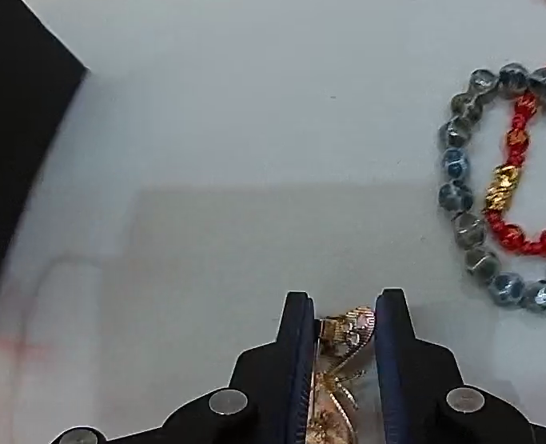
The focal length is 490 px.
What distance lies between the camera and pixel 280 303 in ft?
0.469

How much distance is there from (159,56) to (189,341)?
10.7 cm

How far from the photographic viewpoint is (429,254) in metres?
0.134

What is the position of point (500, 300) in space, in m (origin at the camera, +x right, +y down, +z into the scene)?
(0.062, 0.023, 0.125)

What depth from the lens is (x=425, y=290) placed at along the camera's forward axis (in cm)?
13.2

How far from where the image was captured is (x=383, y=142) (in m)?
0.146

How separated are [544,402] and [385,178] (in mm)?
80

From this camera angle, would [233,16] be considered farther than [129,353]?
Yes

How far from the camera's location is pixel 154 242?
16.1 cm

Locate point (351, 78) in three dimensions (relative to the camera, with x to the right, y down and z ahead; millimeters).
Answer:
(25, -47, 155)

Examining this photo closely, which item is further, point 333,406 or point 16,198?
point 16,198

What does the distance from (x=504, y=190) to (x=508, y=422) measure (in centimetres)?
7.9

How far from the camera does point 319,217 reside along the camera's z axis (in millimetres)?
146

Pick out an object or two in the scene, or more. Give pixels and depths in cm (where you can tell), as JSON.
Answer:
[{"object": "gold butterfly brooch", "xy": [337, 400], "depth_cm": 12.8}, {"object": "white table", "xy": [253, 80], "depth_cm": 16.6}, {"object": "grey-blue bead bracelet", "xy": [533, 184]}]

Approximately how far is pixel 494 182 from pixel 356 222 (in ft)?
0.139

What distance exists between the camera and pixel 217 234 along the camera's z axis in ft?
0.508

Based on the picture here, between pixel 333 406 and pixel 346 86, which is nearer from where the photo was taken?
pixel 333 406

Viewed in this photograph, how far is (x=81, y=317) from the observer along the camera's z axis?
0.530 feet
